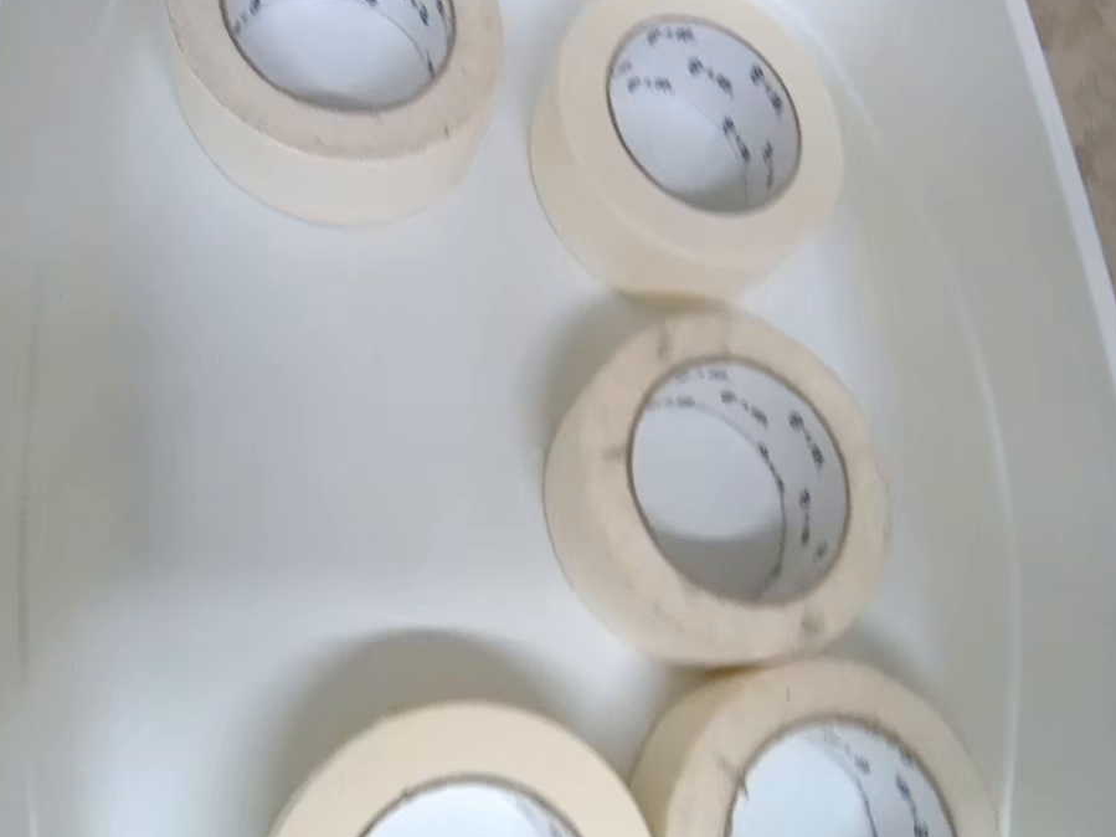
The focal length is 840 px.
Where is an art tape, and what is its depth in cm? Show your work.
Location: (713, 625)
Edges: (666, 322), (759, 662)
Apparent span = √((759 − 666)² + (662 − 322)²) = 352 px
Real span ≈ 10.9 cm
Depth = focal length × real span / apparent span = 840 × 10.9 / 352 = 26.0 cm
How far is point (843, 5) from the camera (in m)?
0.354
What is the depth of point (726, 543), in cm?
31.1
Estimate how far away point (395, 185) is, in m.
0.290
